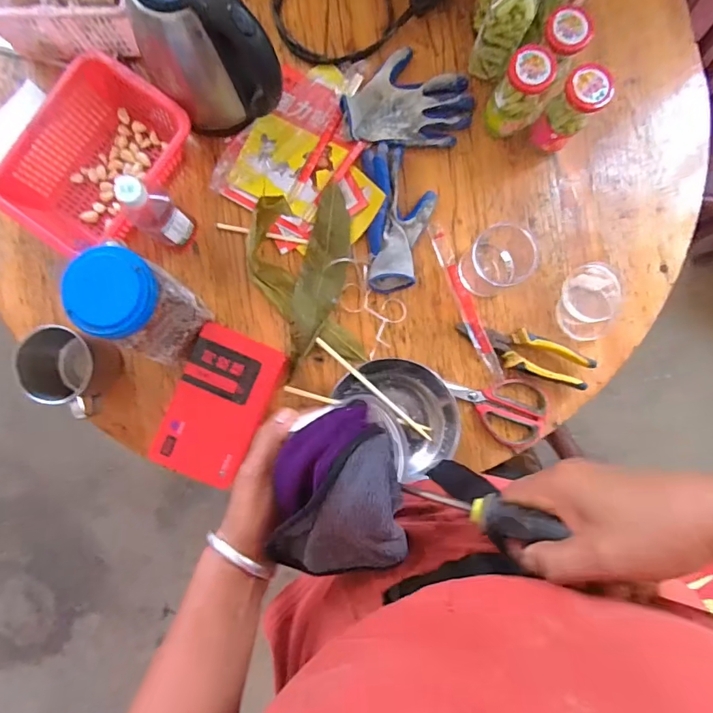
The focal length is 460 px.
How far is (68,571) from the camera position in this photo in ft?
4.12

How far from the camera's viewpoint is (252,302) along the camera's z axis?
687 mm

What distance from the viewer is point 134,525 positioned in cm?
131.2

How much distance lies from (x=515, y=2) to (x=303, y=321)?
477 mm

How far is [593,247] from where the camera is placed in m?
0.70

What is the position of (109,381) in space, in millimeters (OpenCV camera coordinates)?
(-370, 37, 670)

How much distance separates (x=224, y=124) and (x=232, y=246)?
0.17 m

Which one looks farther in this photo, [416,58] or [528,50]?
[416,58]

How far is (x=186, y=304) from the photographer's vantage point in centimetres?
56.2

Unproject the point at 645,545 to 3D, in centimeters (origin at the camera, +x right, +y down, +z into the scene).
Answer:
(15.4, 10.1, 24.9)

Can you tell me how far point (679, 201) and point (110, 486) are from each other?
1438 millimetres

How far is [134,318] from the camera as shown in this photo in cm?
51.3

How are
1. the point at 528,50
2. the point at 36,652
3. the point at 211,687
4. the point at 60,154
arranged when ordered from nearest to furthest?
the point at 211,687 → the point at 528,50 → the point at 60,154 → the point at 36,652

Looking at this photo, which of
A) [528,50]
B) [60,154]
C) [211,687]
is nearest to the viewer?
[211,687]

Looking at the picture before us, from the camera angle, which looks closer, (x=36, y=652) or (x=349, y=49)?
(x=349, y=49)

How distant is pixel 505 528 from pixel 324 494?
0.12m

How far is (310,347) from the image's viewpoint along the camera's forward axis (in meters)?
0.66

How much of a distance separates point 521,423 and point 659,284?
0.953ft

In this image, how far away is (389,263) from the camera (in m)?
0.67

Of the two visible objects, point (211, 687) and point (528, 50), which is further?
point (528, 50)

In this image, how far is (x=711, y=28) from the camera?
90.0cm

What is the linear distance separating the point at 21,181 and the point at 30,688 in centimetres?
141.7

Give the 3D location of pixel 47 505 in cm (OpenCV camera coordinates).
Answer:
(-83.2, 40.1, 119.6)
